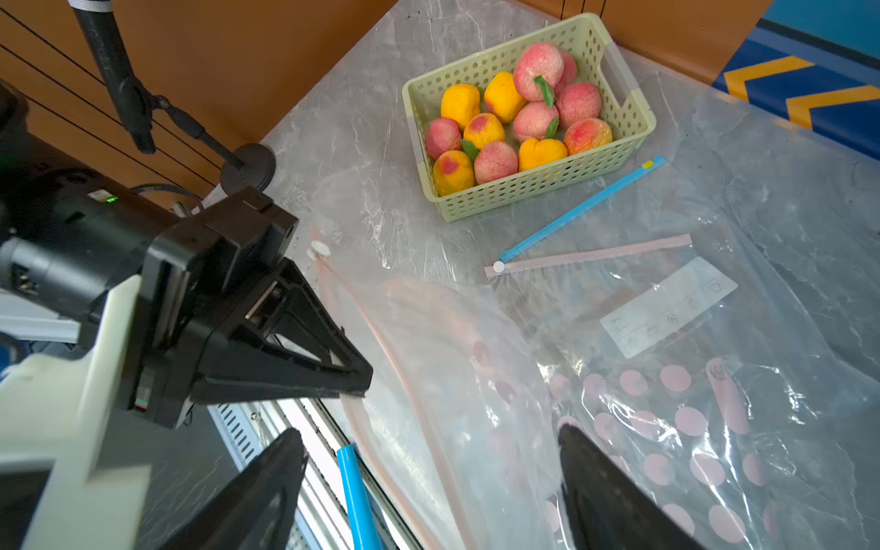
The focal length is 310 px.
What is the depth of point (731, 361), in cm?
35.8
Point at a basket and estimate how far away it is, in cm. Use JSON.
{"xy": [532, 189], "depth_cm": 44.0}
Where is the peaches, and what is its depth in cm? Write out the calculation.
Pixel: (539, 63)
Opposite edges: (521, 54), (556, 87)
Size in the image = sqrt((556 - 521)^2 + (87 - 54)^2) = 48 px
Actual size ≈ 6.2 cm
Distance from the camera = focal length * actual size / size in the image = 310 * 6.2 / 48 = 40.0 cm
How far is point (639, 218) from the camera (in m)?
0.43
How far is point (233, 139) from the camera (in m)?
0.62
